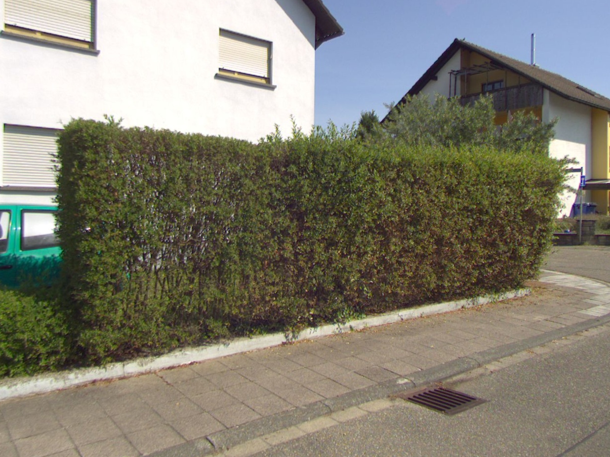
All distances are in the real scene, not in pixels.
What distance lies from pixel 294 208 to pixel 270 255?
1.74 ft

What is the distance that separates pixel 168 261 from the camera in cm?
491

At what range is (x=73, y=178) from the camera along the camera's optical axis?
3.77 metres

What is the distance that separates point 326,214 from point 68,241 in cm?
266

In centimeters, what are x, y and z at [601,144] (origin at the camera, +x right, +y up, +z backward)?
(1656, 460, -2888)

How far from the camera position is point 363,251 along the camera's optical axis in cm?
598

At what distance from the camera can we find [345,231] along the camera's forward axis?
5598 millimetres

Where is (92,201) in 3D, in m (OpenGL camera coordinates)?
(-1.71, 0.21, -3.79)

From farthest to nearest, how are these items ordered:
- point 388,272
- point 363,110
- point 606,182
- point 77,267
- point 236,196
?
point 606,182
point 363,110
point 388,272
point 236,196
point 77,267

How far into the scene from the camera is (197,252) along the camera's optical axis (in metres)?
4.58

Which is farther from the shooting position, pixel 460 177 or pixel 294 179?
pixel 460 177

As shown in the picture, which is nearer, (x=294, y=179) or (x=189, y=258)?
(x=189, y=258)

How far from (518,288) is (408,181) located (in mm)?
3441

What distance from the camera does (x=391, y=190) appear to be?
19.5ft

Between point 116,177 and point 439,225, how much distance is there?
4342mm

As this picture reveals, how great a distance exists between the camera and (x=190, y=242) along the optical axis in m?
4.63

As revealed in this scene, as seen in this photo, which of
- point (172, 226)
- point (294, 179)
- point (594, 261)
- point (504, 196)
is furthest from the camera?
point (594, 261)

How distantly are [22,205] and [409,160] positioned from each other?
4.50 m

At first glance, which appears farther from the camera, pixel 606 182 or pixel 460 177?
pixel 606 182

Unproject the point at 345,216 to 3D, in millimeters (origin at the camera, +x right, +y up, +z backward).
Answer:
(454, 128, -5589)

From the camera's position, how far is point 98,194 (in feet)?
12.5

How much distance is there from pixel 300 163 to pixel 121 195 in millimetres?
1856

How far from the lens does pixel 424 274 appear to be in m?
6.80
